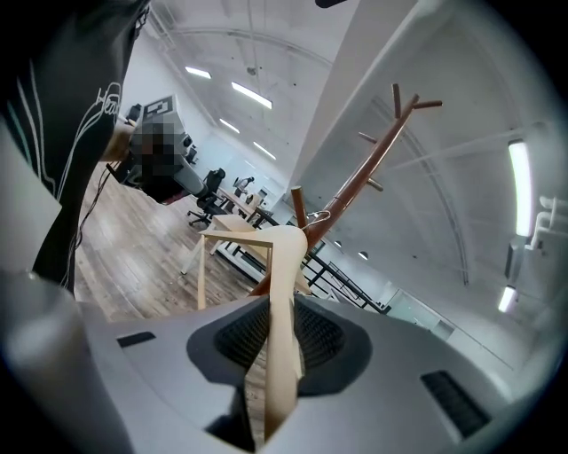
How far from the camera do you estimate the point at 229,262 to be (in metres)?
2.123

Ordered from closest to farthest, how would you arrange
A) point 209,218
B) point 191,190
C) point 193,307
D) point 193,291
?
point 191,190 → point 193,307 → point 193,291 → point 209,218

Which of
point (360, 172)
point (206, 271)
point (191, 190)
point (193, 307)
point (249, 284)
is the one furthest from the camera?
point (249, 284)

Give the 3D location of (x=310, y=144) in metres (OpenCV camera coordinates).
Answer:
(0.352, -1.136, 1.634)

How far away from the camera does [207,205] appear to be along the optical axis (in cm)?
214.5

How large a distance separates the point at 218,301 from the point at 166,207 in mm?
1863

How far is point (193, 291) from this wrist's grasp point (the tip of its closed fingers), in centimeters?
149.9

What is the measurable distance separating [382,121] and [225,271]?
342.1cm

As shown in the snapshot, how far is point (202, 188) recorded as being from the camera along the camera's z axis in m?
0.186

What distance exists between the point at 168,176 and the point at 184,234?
2.089 m

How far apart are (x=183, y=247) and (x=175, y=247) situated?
132mm

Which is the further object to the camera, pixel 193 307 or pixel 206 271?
pixel 206 271

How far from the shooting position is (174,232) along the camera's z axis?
1595 mm

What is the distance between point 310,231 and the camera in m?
0.236

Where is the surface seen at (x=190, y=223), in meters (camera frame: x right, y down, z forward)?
(-1.660, -0.079, 2.088)

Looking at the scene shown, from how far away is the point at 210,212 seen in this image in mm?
2192

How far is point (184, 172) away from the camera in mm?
163

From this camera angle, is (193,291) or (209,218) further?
(209,218)

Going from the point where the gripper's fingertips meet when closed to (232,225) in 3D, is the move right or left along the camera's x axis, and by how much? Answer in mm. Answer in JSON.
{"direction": "left", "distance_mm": 521}

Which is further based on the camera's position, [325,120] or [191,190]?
[325,120]

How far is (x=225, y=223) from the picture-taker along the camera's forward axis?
1230 mm

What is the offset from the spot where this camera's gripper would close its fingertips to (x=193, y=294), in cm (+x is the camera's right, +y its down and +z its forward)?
(-89.5, 61.5, 98.6)

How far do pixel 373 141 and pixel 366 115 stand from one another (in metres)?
2.475

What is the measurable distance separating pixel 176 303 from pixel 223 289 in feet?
2.141

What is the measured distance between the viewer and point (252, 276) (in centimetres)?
217.7

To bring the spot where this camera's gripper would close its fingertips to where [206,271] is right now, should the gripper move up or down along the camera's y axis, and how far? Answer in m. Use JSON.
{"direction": "down", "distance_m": 0.512}

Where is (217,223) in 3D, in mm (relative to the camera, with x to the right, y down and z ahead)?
(-606, -32, 1149)
